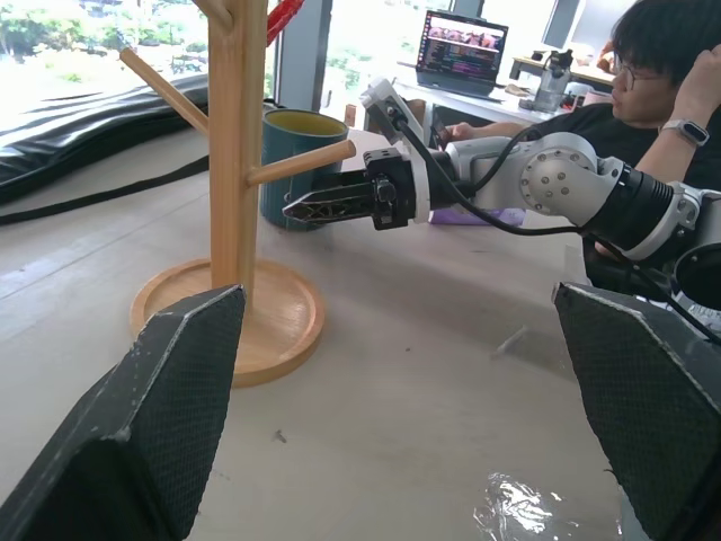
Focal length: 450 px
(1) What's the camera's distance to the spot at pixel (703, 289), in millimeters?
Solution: Maybe 304 mm.
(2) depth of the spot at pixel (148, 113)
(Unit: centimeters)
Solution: Close to 51.8 cm.
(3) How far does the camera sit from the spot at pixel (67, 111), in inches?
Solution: I'd estimate 19.4 in.
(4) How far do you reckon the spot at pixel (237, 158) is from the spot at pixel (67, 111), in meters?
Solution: Roughly 0.403 m.
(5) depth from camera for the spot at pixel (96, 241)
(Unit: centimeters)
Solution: Roughly 35.4 cm.
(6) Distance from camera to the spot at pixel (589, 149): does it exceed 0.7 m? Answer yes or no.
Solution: no
